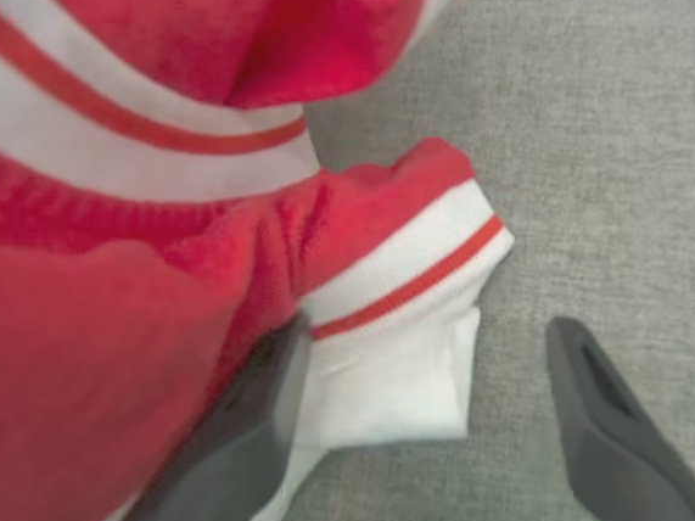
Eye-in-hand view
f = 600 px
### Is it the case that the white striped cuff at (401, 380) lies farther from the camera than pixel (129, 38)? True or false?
True.

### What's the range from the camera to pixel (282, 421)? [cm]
8.6

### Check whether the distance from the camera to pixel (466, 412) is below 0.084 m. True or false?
False.

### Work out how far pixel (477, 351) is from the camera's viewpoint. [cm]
12.0

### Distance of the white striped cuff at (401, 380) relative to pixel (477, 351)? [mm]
21

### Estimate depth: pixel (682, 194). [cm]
12.1

